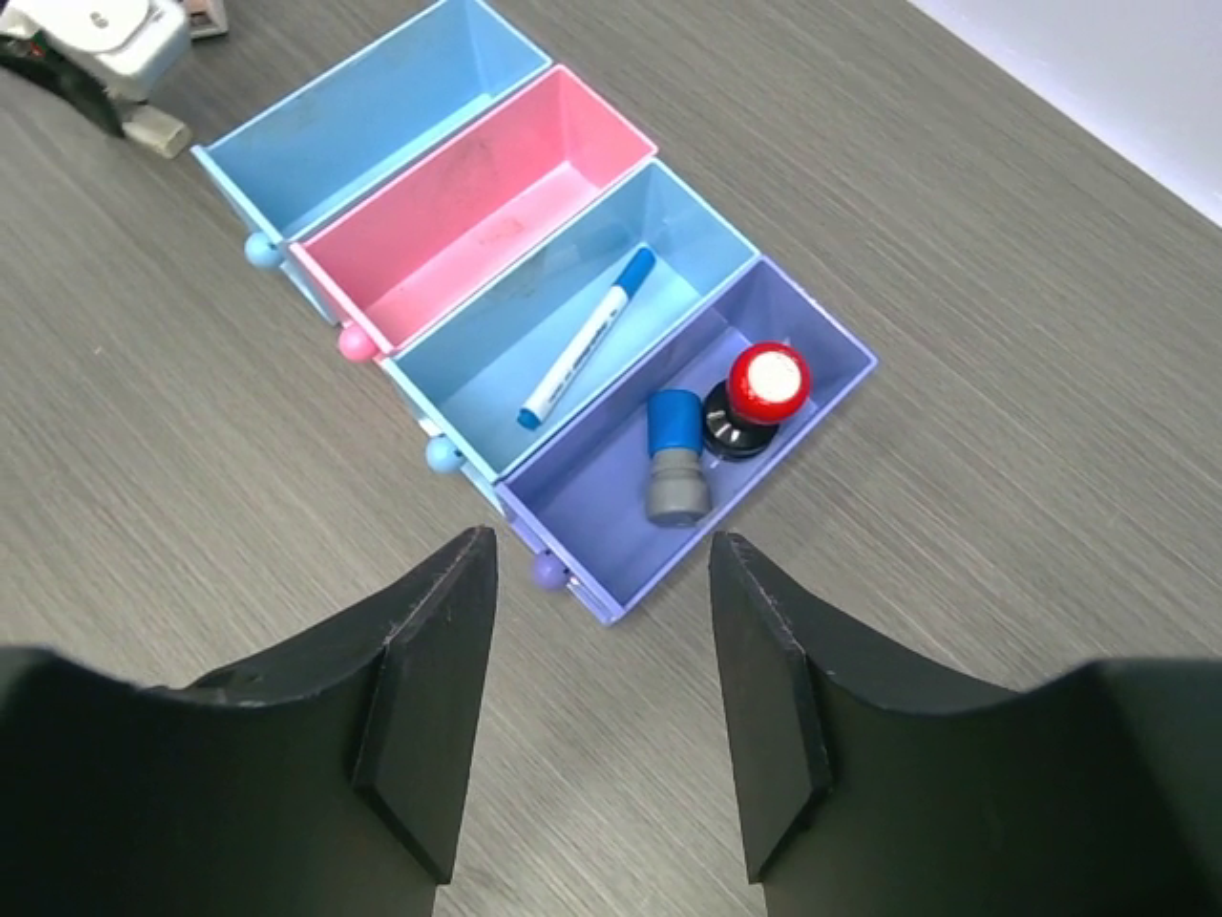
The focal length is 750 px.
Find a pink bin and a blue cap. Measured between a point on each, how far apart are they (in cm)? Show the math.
Pink bin: at (413, 249), depth ≈ 40.2 cm
Blue cap: at (676, 415), depth ≈ 36.6 cm
Difference in the image plane ≈ 16.6 cm
Depth difference = 40.2 − 36.6 = 3.6 cm
Straight-line distance = √(difference in the image plane² + depth difference²) = √(16.6² + 3.6²) = 17.0 cm
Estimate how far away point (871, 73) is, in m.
0.477
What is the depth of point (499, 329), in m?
0.379
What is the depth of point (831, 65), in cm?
47.8
